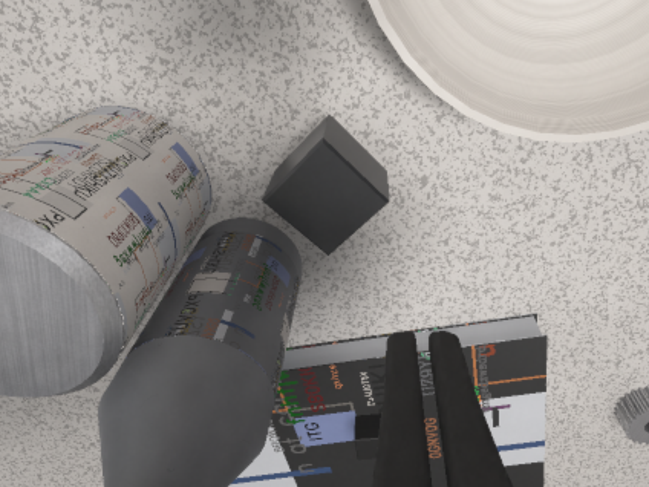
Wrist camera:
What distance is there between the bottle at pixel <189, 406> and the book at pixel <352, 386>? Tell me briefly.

Close to 144 millimeters.

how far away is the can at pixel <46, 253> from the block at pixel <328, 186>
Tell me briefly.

About 102 millimeters.

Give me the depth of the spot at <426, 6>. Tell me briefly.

Close to 183 millimeters.

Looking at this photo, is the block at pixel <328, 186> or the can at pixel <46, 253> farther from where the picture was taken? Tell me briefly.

The block, by depth.

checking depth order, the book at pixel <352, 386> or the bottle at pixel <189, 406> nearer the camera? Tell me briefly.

Going with the bottle.

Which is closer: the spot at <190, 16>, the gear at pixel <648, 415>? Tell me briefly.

Looks like the spot at <190, 16>.

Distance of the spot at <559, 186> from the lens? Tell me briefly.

Somewhere near 234 millimeters.

